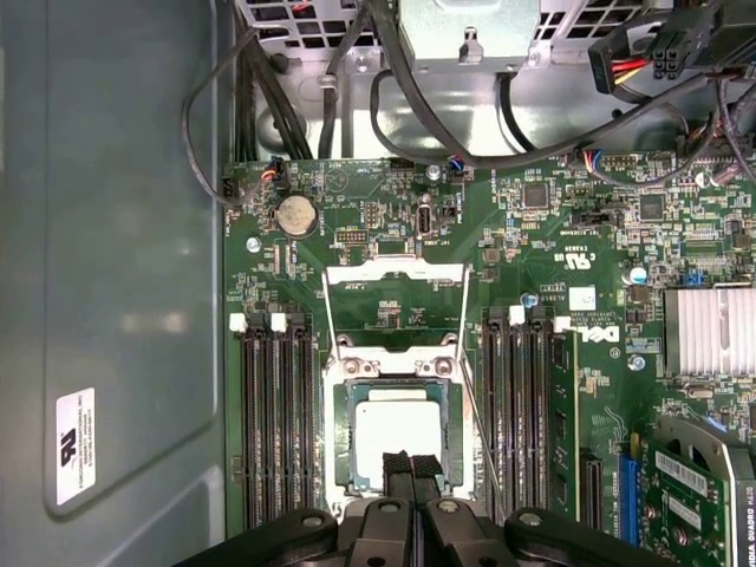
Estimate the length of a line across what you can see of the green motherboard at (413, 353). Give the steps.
True size ≈ 23.2 cm
Endpoints: (226, 353), (690, 353)
Apparent size = 690 − 226 = 464 px
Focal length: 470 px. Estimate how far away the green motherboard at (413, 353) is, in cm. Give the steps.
Distance = focal length × true size ÷ apparent size = 470 × 23.2 ÷ 464 = 23.5 cm
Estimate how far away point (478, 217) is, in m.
0.240
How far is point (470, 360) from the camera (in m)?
0.238
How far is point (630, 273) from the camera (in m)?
0.229
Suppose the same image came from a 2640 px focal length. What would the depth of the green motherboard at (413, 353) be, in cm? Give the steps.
Distance = focal length × true size ÷ apparent size = 2640 × 23.2 ÷ 464 = 132.0 cm
